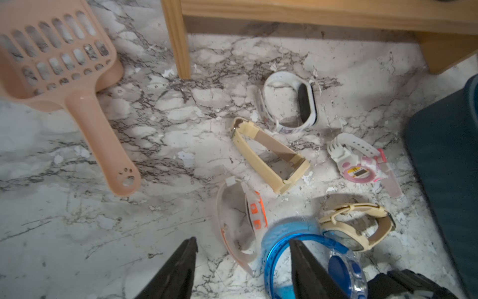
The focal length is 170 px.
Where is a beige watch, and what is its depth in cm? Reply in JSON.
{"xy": [244, 128], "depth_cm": 17.0}
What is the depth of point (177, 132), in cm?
16.9
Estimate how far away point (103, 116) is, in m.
0.145
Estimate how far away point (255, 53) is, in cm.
20.7
